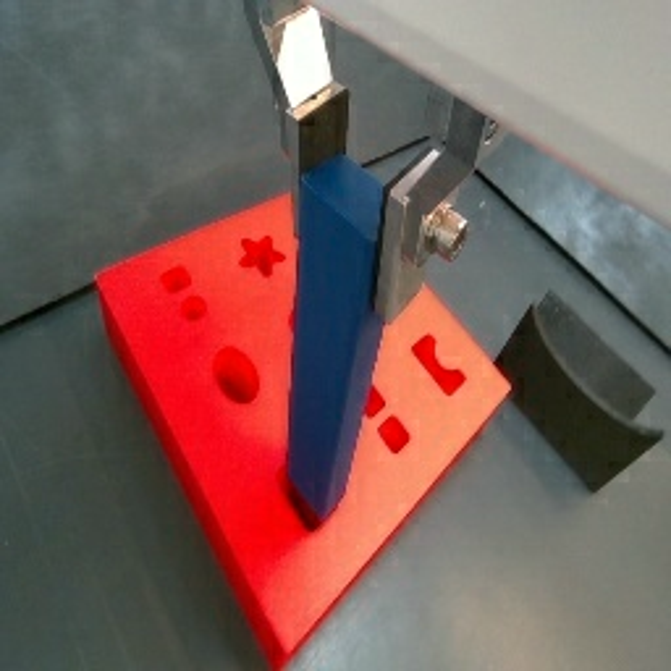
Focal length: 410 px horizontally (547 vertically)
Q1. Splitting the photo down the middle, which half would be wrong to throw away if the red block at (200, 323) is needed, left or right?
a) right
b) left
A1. b)

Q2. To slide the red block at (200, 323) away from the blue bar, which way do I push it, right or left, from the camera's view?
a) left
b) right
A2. a)

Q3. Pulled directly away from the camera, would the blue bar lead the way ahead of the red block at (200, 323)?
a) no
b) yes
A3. a)

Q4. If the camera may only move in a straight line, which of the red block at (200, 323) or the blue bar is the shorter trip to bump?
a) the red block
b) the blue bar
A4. b)

